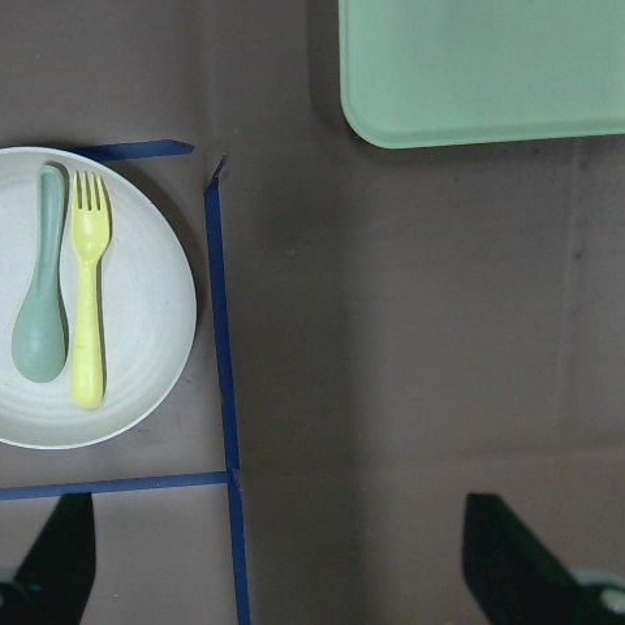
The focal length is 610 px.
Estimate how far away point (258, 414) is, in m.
0.450
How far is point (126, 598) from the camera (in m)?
0.491
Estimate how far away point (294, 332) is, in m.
0.433
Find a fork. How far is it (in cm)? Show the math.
Position in the image: (89, 194)
Endpoints: (90, 173), (90, 408)
Size in pixels = 408 - 173 = 235 px
Real size ~ 16.1 cm
Depth = focal length * real size / size in pixels = 610 * 16.1 / 235 = 41.8 cm
